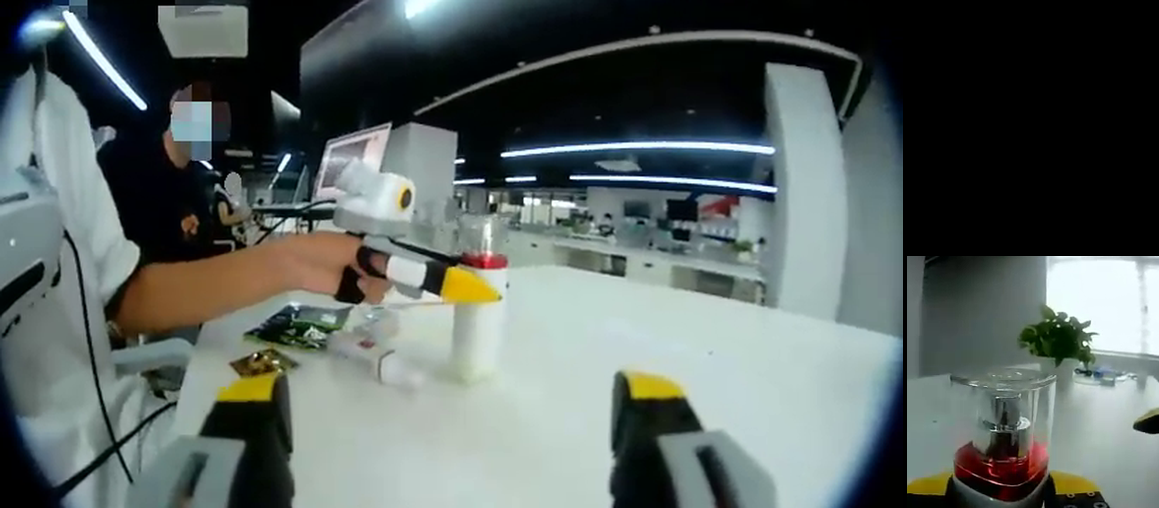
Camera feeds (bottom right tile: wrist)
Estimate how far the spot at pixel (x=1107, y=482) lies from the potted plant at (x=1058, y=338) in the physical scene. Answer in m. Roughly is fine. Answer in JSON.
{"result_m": 0.7}

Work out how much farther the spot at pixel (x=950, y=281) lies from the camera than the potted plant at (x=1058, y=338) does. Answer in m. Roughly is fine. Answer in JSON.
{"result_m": 2.0}

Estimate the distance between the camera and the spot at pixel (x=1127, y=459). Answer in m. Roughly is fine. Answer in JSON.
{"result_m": 0.3}

